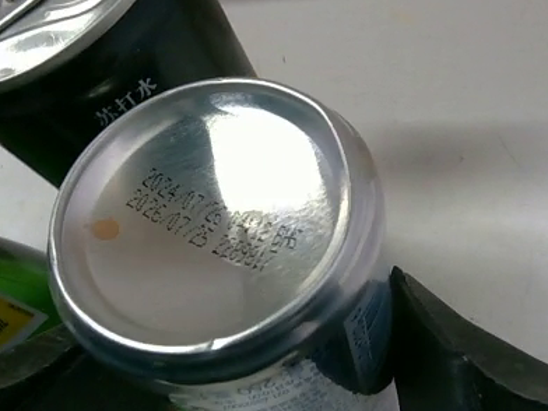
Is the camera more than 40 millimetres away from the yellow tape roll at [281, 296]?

I can't see the yellow tape roll here.

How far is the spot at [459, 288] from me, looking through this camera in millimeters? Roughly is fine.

196 millimetres

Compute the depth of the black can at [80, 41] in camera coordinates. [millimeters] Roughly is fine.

93 millimetres

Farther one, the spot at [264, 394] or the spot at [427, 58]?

the spot at [427, 58]

